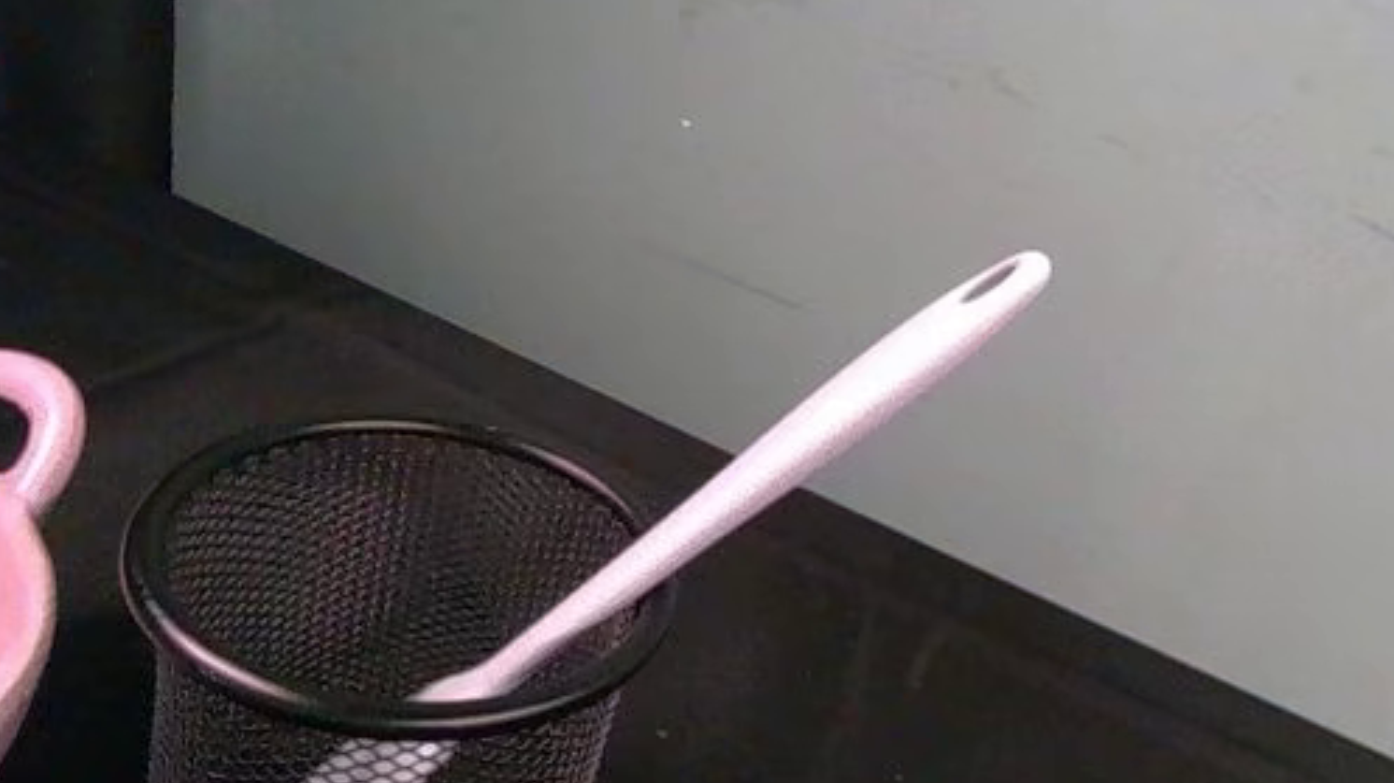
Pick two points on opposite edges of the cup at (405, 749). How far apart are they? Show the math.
True span ≈ 7.7 cm
Endpoints: (148, 769), (607, 734)
Apparent span = √((607 - 148)² + (769 - 734)²) = 460 px
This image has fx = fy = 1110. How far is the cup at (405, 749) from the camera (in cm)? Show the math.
Distance from the camera = focal length × true span / apparent span = 1110 × 7.7 / 460 = 18.6 cm
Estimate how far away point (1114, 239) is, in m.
0.667
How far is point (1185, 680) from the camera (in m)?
0.412
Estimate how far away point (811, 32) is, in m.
0.677
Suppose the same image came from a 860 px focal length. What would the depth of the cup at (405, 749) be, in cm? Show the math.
Distance from the camera = focal length × true span / apparent span = 860 × 7.7 / 460 = 14.4 cm
